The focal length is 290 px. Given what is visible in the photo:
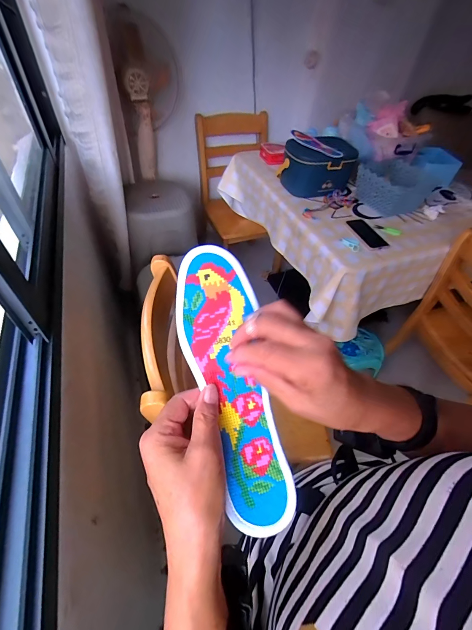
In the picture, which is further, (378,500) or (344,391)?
(378,500)

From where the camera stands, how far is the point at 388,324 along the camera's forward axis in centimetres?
194.1

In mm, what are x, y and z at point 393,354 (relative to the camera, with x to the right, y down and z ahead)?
(804, 203, 1492)

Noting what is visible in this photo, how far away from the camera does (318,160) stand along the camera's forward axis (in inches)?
43.91

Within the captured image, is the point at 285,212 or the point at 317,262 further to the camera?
the point at 285,212

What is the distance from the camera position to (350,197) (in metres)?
1.237

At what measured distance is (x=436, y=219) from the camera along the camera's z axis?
1.182 meters

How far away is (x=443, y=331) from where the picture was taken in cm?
131.2

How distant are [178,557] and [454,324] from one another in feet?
4.895

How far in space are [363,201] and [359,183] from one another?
8.0 cm

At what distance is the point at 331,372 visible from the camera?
214mm

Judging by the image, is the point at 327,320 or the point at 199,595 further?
the point at 327,320

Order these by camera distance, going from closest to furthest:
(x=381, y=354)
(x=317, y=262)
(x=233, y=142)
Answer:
1. (x=317, y=262)
2. (x=381, y=354)
3. (x=233, y=142)

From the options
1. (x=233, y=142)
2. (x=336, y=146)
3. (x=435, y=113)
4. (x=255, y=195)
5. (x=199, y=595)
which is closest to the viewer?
(x=199, y=595)

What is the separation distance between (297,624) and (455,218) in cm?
145.5

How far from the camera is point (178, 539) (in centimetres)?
20.0

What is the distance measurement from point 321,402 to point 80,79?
41.81 inches

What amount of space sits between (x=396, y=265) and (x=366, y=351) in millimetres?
634

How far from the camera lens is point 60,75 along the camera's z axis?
81.1 cm

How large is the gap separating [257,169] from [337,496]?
1.347 m

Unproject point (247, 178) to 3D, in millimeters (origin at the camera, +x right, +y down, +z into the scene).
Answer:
(54, -633, 1355)

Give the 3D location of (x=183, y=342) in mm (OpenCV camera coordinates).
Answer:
(-48, 26, 271)

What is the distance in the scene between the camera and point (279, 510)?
235mm
